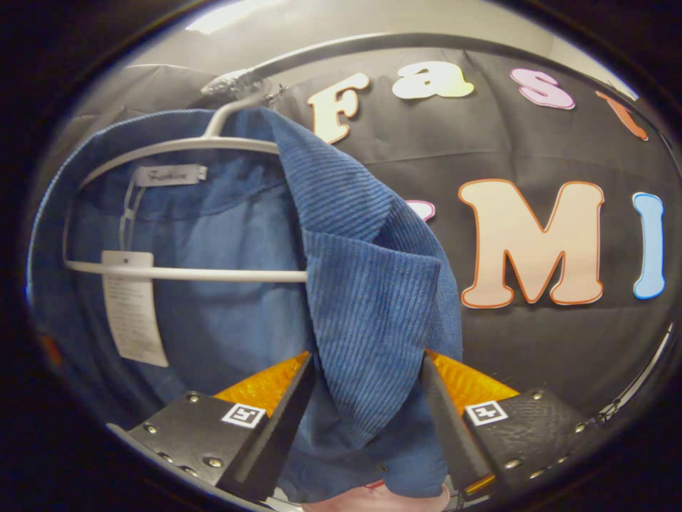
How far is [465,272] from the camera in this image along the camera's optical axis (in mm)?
426

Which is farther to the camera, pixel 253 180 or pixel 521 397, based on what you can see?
pixel 253 180

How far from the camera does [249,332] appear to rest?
0.434ft

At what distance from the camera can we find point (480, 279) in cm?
40.5

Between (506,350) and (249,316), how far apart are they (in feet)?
1.662

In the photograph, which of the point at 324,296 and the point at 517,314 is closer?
the point at 324,296

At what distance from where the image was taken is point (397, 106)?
0.511 meters

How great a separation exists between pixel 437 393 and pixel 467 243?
42.1 cm

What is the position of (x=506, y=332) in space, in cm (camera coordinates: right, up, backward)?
(34.7, -18.5, -36.4)

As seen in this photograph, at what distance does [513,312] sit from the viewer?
1.186ft

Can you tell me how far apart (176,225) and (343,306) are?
0.409ft

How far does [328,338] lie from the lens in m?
0.118

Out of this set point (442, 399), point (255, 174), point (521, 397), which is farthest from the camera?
point (255, 174)

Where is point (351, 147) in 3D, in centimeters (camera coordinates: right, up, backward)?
(2.2, 36.3, -60.2)

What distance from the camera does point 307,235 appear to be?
0.116 metres

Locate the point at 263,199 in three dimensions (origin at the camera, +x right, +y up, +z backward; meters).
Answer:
(-0.052, 0.042, -0.140)

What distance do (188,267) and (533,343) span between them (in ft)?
1.926

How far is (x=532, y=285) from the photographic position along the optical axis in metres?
0.341

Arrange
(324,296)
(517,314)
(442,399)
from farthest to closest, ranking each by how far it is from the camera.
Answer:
1. (517,314)
2. (324,296)
3. (442,399)

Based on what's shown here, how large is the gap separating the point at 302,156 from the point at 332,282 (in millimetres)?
83

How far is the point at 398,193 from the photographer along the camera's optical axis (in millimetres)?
522

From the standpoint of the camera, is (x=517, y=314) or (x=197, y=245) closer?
(x=197, y=245)

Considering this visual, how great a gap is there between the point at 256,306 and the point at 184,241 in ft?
0.230
